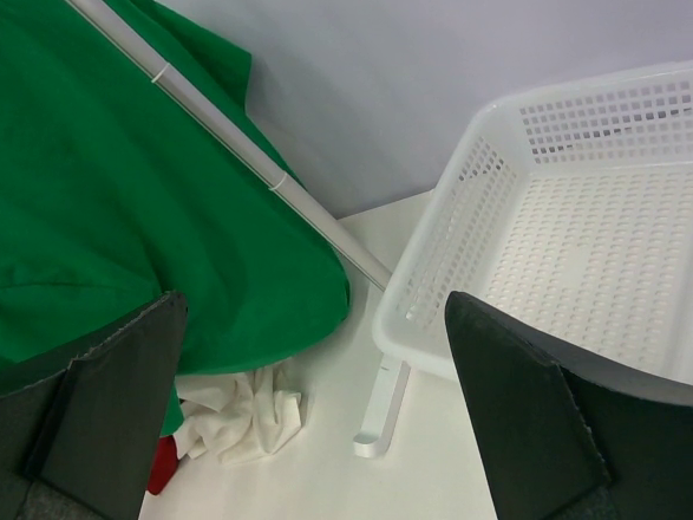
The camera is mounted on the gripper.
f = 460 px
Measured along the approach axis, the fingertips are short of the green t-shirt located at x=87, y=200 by 19.2 cm.
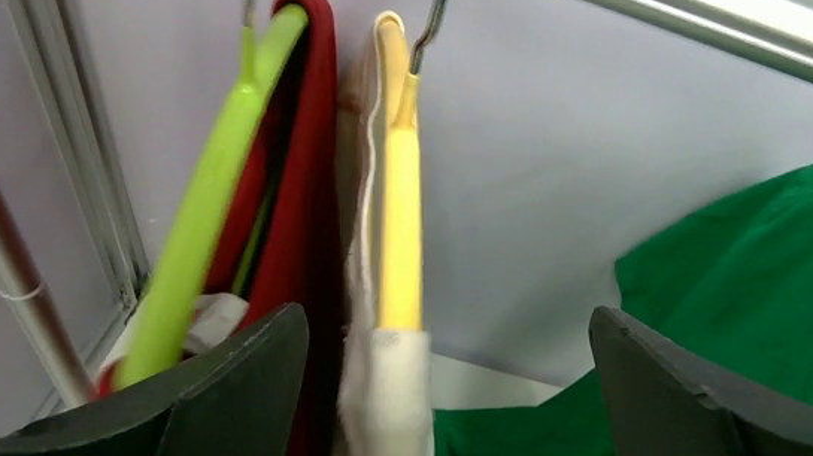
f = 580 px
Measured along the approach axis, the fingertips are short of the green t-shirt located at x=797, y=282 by 11.2 cm.
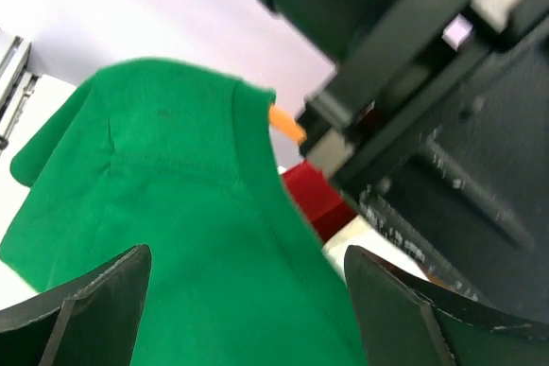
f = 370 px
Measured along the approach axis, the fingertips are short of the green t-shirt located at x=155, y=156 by 6.8 cm.
